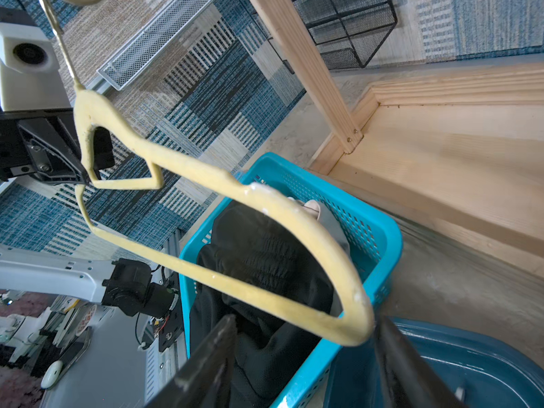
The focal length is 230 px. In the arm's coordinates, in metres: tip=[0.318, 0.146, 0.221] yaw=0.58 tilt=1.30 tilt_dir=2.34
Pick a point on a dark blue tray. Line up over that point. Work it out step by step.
Dark blue tray: at (473, 361)
Going straight down, the gripper lands at: (424, 399)
Offset right in the image: about 0.051 m
Offset up in the image: about 0.020 m
Image right, in the arm's axes = (cos(yaw), sin(yaw)) = (cos(0.58), sin(0.58)) = (0.836, 0.548)
Image up, in the arm's axes = (-sin(yaw), cos(yaw)) = (-0.548, 0.836)
Move = offset right * image right + offset up * image up = 0.051 * (0.836, 0.548) + 0.020 * (-0.548, 0.836) = (0.032, 0.045) m
Target = tip + move = (0.318, 0.146) + (0.032, 0.045) = (0.350, 0.191) m
Length of the move = sqrt(0.032^2 + 0.045^2) = 0.055 m
Lined up already (within 0.02 m)? 0.055 >= 0.02, so no
